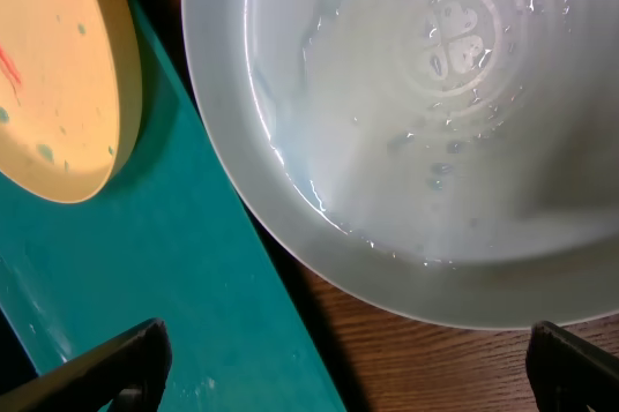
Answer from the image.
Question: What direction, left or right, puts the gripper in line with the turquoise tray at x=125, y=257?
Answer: Left

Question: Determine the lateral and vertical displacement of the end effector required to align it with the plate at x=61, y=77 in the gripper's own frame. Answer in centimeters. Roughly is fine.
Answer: Left: 15 centimeters / up: 5 centimeters

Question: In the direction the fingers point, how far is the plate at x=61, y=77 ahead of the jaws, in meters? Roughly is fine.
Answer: Approx. 0.14 meters

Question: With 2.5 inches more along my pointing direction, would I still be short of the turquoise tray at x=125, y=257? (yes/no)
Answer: Yes

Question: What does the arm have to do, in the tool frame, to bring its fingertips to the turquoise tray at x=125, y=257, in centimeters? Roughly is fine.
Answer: Left: 14 centimeters / down: 6 centimeters / forward: 13 centimeters

